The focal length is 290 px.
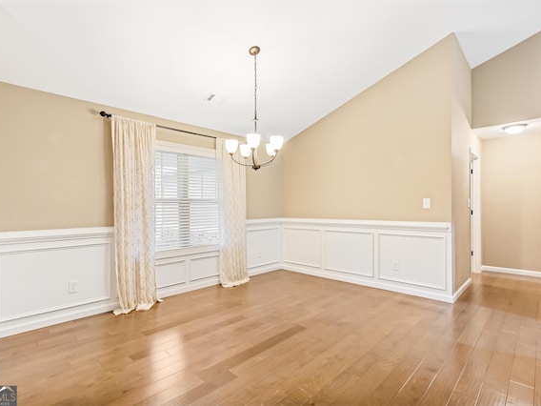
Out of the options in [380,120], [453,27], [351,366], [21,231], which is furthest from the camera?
[380,120]

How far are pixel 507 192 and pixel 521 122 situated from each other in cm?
146

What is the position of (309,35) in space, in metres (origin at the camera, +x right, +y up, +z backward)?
(0.43, 1.88, -3.28)

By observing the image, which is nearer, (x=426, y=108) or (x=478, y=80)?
(x=426, y=108)

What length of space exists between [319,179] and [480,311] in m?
2.84

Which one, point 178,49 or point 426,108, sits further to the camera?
point 426,108

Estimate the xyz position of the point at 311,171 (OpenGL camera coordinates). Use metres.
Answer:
(0.74, 0.57, -5.24)

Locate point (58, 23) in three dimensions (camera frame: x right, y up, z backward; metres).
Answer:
(-1.82, 1.54, -2.42)

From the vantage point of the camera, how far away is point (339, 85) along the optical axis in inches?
169

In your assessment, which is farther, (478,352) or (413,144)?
(413,144)

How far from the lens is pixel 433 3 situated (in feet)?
10.4

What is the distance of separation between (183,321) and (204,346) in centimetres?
65

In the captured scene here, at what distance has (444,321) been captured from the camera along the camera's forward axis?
10.2 ft

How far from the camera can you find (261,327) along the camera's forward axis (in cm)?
295

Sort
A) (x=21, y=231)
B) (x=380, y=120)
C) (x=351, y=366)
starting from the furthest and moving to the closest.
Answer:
1. (x=380, y=120)
2. (x=21, y=231)
3. (x=351, y=366)

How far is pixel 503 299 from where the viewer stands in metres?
3.84

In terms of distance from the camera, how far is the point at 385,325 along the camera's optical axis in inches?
118

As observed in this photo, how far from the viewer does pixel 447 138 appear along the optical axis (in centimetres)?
373

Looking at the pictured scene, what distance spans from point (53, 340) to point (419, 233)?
4310mm

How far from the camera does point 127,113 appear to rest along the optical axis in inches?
141

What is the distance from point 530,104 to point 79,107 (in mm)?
5893

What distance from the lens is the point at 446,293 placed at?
374cm

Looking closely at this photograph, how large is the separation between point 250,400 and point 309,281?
2.97 metres
